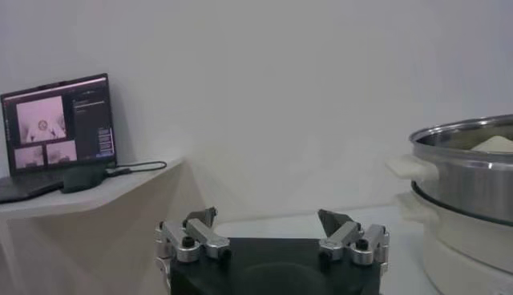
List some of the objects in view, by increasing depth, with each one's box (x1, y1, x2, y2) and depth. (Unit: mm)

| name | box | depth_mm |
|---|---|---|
| white electric steamer pot | [387, 115, 513, 295] | 299 |
| black laptop | [0, 74, 116, 203] | 756 |

